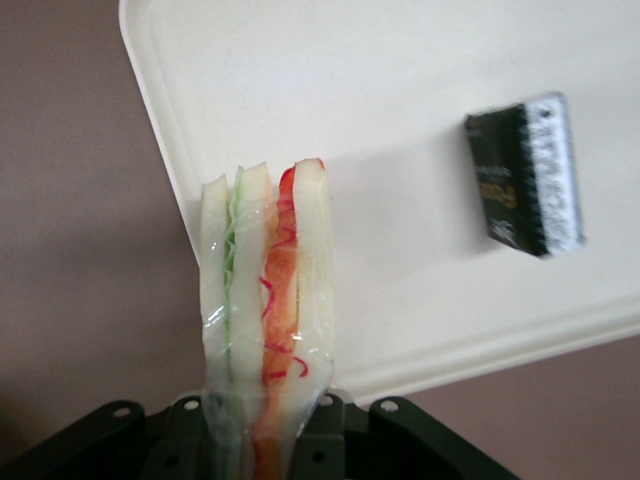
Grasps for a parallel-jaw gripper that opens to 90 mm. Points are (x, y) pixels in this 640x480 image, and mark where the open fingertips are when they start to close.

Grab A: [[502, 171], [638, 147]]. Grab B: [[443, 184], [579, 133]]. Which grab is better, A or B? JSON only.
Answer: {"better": "B", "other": "finger_hits_object"}

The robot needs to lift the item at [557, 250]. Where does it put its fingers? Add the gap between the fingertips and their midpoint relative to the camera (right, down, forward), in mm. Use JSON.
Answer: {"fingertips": [[507, 90], [521, 254]], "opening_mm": 89, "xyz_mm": [103, -37, 207]}

